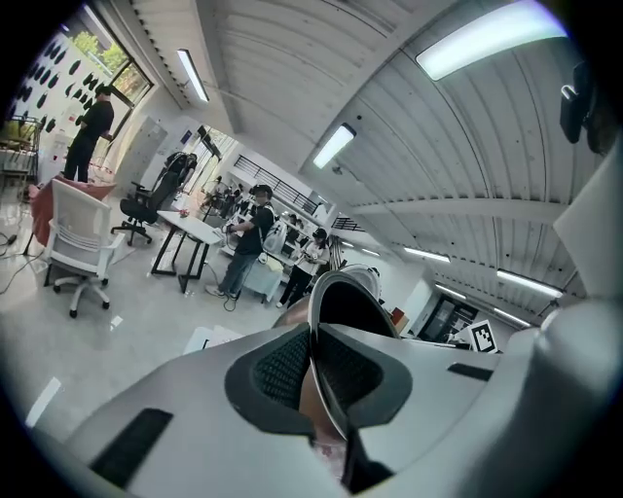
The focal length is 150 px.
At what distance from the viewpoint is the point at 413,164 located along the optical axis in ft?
5.20

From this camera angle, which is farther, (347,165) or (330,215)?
(330,215)

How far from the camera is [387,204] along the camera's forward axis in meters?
2.78

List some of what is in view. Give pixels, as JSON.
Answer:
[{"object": "thin pot wall", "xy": [348, 292]}]

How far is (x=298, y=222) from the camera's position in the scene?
12.068 ft

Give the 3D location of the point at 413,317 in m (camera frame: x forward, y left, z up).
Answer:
(3.983, -3.355, -2.138)

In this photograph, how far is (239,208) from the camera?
3093mm

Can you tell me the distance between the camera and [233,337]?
470 mm

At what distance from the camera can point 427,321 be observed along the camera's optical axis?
13.166 ft

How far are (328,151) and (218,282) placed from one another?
250.3 cm

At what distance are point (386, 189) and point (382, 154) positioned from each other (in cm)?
83.9

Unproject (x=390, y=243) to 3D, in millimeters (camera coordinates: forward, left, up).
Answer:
(4217, -2503, 255)

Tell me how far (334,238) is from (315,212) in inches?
45.70

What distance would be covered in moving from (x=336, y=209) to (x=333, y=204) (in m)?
0.16

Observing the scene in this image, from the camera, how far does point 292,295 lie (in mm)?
2532

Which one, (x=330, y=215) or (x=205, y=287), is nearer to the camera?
(x=205, y=287)

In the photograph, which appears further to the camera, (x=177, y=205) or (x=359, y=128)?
(x=177, y=205)

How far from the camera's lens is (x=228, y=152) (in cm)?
350.9
